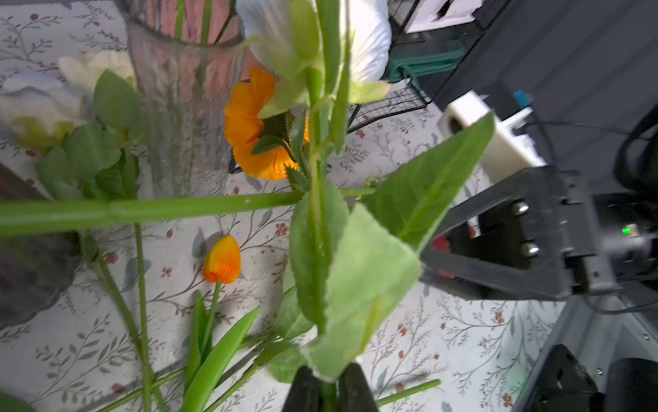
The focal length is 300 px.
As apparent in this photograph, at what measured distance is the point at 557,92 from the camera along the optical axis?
1.544 ft

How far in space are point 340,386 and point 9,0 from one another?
0.550 meters

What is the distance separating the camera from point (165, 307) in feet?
0.907

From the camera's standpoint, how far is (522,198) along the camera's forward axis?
16.1 cm

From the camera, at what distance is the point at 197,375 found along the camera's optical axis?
0.788ft

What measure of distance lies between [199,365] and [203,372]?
1.4 cm

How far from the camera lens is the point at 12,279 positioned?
7.83 inches

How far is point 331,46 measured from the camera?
107 millimetres

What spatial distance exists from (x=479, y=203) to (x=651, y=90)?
43.3 cm

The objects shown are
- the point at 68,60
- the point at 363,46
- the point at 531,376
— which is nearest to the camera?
the point at 363,46

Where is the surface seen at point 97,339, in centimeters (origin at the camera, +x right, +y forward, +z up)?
(-19.1, 24.9, -10.3)

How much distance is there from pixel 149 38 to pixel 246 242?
0.206 metres

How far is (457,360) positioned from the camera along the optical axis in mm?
360

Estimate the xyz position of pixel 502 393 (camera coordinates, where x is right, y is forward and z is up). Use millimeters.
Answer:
(203, 362, -206)

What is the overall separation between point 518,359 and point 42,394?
488mm

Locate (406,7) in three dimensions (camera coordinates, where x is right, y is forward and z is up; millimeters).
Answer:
(85, 338, 205)

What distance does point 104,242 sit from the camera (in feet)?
0.924

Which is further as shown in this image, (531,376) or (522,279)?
(531,376)

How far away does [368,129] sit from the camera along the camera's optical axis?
0.485m

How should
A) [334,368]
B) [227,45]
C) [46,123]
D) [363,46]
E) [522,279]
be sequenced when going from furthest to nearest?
[46,123] > [227,45] > [522,279] > [363,46] > [334,368]

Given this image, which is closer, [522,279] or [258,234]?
[522,279]

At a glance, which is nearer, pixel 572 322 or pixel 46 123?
pixel 46 123

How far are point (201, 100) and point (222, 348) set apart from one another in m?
0.177
